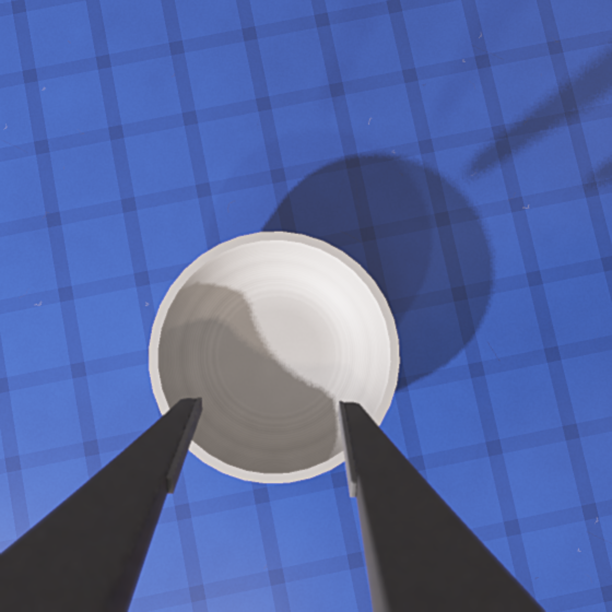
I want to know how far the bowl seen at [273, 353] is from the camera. 7.5 in.
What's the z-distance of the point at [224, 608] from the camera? 7.3 in.
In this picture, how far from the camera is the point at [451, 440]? 7.5 in.
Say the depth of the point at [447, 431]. 7.5 in.
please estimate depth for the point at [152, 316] 7.7 in.
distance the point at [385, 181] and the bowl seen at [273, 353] 3.1 in.
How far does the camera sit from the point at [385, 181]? 7.8 in.
